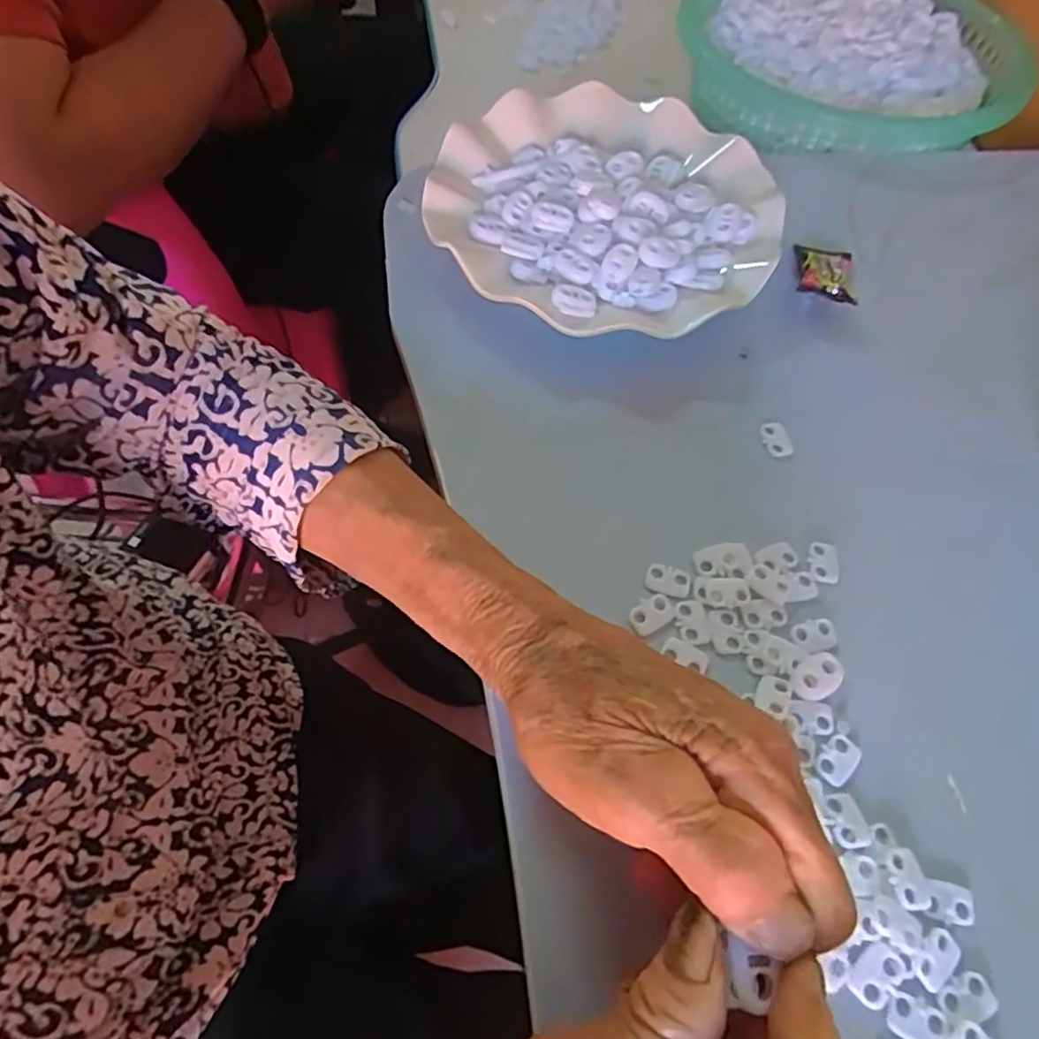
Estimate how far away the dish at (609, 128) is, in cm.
35.9
